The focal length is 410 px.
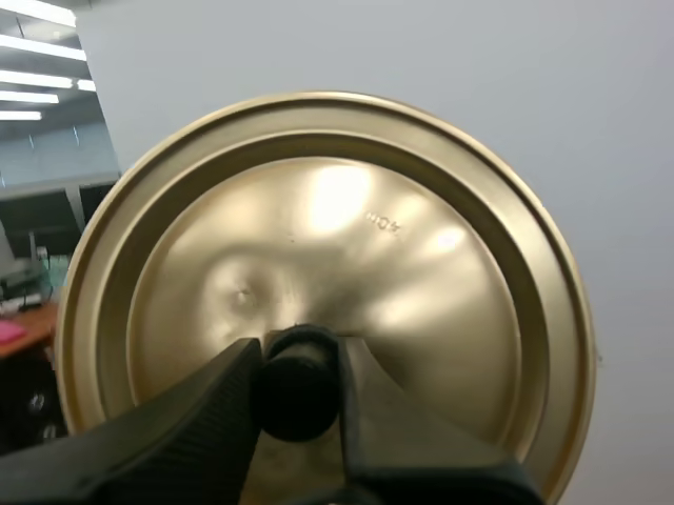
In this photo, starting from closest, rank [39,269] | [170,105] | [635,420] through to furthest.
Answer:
[635,420], [170,105], [39,269]

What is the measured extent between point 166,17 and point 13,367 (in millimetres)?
2211

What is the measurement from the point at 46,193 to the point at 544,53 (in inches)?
120.27

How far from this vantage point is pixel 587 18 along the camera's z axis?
1.119ft

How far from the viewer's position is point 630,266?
1.216 ft

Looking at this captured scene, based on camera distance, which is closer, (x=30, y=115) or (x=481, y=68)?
(x=481, y=68)

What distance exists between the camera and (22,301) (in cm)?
260.7

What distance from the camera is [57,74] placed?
4023mm

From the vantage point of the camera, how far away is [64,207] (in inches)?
102.37

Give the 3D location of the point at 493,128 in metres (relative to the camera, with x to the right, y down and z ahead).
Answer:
(0.140, -0.116, 0.384)

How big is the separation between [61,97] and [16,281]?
2.17m

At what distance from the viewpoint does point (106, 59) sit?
0.48 metres

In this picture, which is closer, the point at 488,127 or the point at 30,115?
the point at 488,127

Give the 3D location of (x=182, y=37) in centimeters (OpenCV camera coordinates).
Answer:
(-18.0, -23.9, 45.1)

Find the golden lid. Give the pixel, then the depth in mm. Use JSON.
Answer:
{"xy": [421, 264], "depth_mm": 146}

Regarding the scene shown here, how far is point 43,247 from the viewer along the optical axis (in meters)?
2.72

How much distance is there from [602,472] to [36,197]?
125.70 inches

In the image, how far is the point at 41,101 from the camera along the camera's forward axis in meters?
3.92
